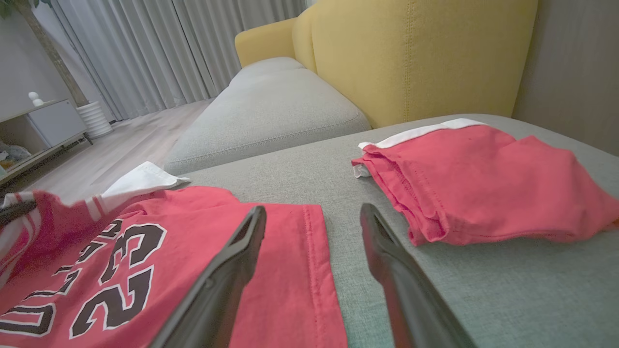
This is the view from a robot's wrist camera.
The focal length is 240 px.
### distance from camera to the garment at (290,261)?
0.6ft.

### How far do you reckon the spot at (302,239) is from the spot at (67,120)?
10.2ft.

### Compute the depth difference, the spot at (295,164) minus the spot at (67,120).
-6.0ft.

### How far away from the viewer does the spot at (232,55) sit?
10.3ft.

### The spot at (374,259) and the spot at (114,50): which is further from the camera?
The spot at (114,50).

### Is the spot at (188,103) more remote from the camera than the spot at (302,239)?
Yes.

